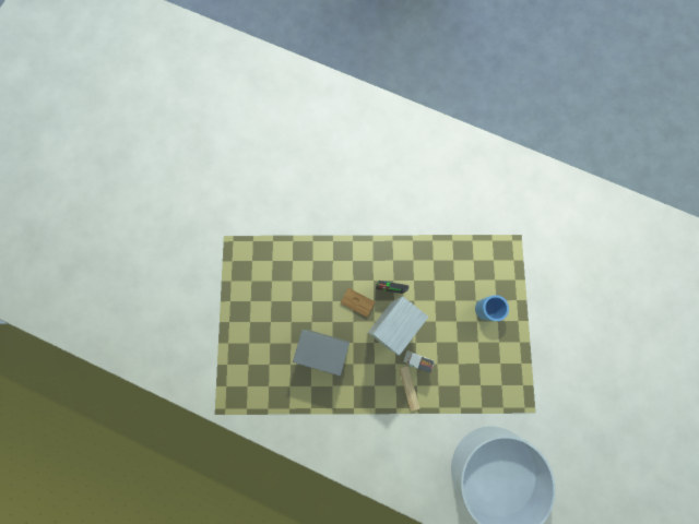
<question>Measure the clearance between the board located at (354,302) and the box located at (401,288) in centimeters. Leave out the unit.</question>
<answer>2.3</answer>
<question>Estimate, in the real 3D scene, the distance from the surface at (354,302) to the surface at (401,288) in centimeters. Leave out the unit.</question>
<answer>11.4</answer>
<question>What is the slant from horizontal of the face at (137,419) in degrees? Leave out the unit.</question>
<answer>90</answer>
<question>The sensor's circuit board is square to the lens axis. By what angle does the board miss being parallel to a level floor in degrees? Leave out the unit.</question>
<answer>9</answer>
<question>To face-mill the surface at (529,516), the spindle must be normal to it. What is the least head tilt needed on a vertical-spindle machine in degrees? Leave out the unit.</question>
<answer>90</answer>
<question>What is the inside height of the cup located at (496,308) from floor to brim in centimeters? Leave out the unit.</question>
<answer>5.1</answer>
